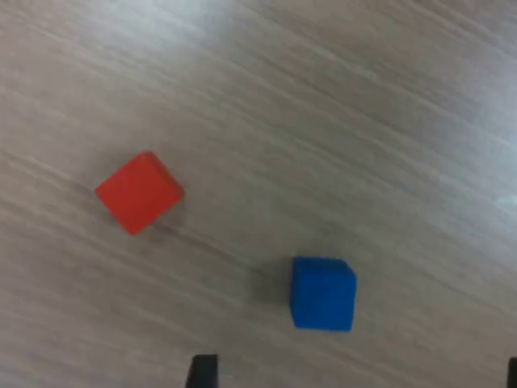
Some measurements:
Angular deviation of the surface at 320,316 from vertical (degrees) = 87
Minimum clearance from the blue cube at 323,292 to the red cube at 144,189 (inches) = 2
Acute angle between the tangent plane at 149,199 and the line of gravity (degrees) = 90
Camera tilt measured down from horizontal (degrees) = 83
